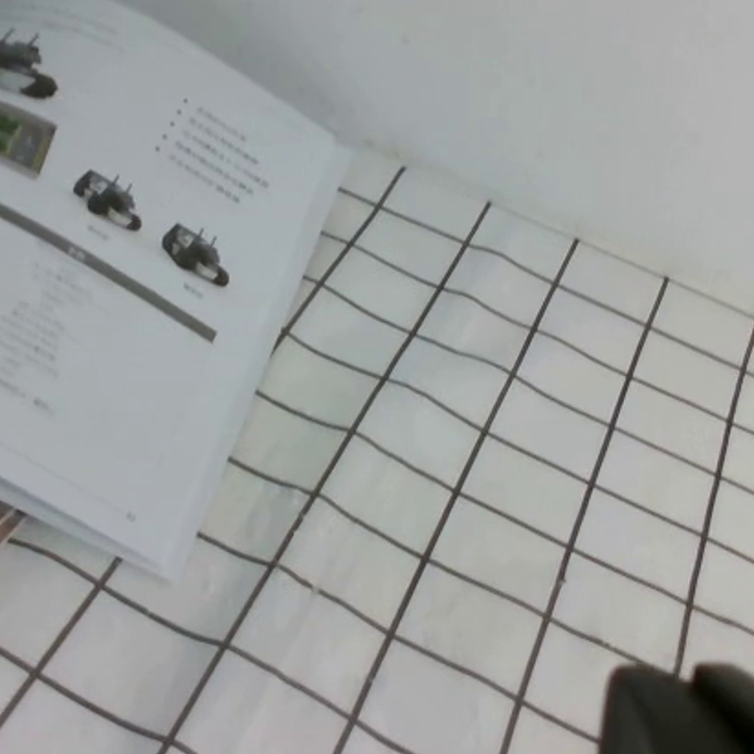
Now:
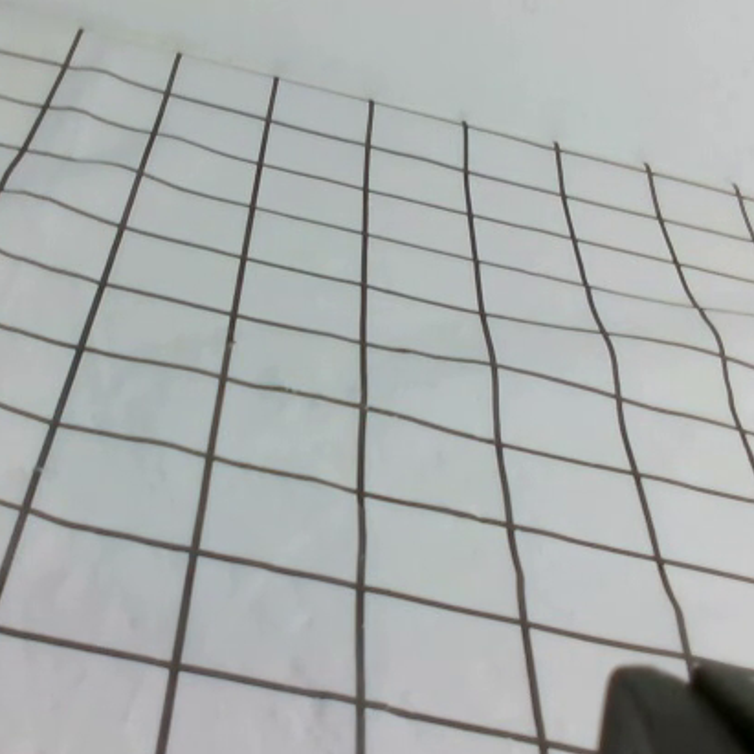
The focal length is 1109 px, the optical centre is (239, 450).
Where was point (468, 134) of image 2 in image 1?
out of view
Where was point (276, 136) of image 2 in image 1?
[651, 347]
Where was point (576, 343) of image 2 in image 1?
out of view
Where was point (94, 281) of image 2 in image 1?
[449, 488]
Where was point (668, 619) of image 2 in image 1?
out of view
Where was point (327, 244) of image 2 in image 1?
[676, 482]
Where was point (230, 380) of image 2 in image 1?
[552, 621]
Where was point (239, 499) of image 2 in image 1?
[538, 753]
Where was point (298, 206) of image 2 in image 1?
[656, 432]
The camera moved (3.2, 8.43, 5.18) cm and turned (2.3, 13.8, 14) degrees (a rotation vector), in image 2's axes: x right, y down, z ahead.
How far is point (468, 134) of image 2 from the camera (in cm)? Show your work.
Match in image 1: out of view, so can't triangulate
Estimated depth ≈ 54.6 cm
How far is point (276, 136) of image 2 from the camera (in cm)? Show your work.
Match in image 1: (651, 347)
Lens distortion: small
With the camera's turn undone = (651, 347) rotated by (-2.3, -13.8, -14) degrees = (339, 336)
Disparity in y = 336 - 136 = 200 px
Pixels from centre = 336 - 450 = -114 px
Depth = (focal length · move down - pixels from centre · move ahead) / disparity = (1109 · 8.43 - (-114) · 5.18) / 200 = (9348.87 - (-590.52)) / 200 = 9939.39 / 200 = 49.7 cm
